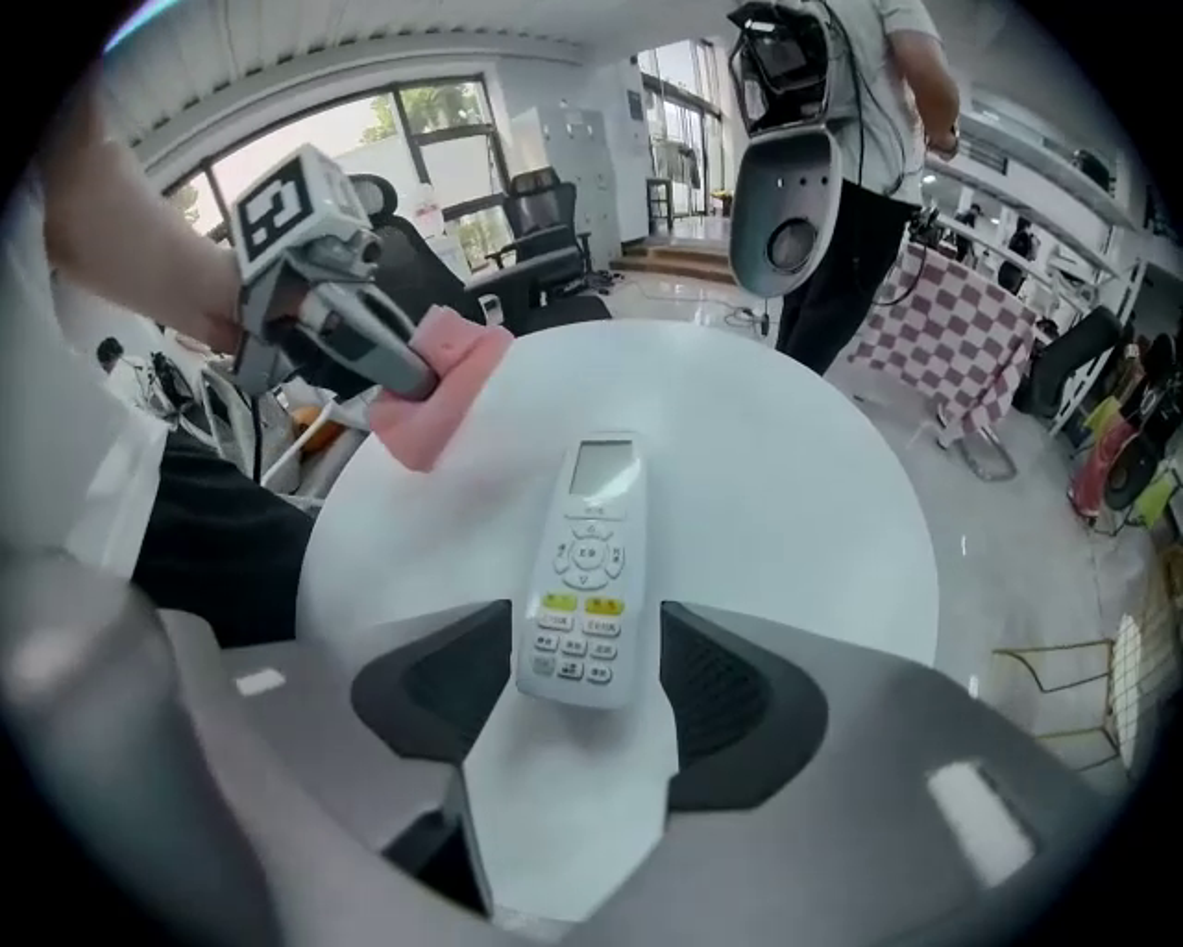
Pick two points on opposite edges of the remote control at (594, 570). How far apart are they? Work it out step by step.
Actual size ≈ 4.9 cm
Edge pixels: (536, 563), (644, 576)
Size in pixels = √((644 - 536)² + (576 - 563)²) = 109 px
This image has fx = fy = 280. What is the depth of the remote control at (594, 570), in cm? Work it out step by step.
Depth = focal length × actual size / size in pixels = 280 × 4.9 / 109 = 12.6 cm
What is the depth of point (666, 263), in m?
2.51
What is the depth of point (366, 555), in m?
0.17
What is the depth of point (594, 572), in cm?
11.8
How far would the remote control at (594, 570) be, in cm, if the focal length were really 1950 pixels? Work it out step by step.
Depth = focal length × actual size / size in pixels = 1950 × 4.9 / 109 = 87.7 cm
